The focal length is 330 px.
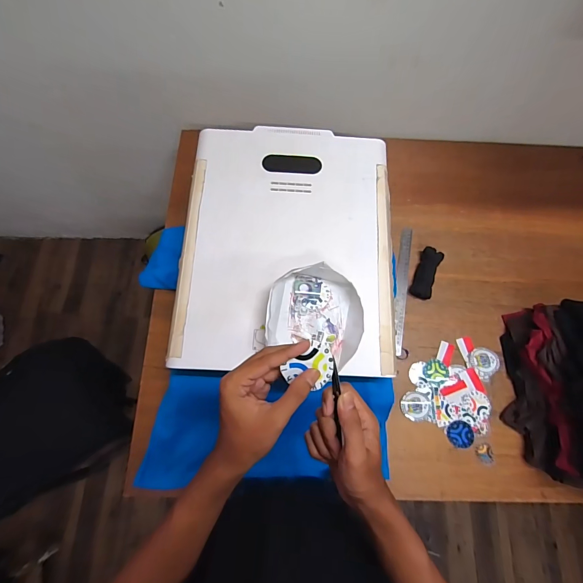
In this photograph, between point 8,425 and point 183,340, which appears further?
point 8,425

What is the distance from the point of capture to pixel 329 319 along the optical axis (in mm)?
589

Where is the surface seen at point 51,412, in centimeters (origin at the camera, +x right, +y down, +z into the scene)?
(-71.4, 36.0, 98.5)

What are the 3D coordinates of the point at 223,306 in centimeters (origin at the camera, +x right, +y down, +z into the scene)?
(-12.4, 2.7, 60.1)

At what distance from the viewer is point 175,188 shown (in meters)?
0.87

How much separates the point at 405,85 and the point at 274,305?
96.3 cm

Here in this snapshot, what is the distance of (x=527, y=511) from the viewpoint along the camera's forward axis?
1.36m

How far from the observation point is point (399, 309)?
782 mm

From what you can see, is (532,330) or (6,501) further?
(6,501)

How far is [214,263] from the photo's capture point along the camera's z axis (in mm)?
624

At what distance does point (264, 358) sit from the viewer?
342 millimetres

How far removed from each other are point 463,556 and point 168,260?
61.18 inches

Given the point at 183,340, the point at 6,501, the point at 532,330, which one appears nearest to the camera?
the point at 183,340

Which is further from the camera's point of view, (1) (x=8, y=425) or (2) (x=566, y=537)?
(2) (x=566, y=537)

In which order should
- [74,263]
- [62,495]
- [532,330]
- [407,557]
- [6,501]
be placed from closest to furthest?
1. [407,557]
2. [532,330]
3. [6,501]
4. [62,495]
5. [74,263]

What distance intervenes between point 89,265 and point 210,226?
1.31 metres

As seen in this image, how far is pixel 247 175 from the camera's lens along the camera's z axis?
0.68 m

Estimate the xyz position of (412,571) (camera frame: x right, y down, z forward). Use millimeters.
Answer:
(125, 289, 341)

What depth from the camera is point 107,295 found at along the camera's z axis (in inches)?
63.87

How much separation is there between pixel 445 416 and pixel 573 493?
0.30 m

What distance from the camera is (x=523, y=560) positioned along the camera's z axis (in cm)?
131.2

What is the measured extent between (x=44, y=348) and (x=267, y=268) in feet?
2.64

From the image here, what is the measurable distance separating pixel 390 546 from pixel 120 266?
165.2 centimetres
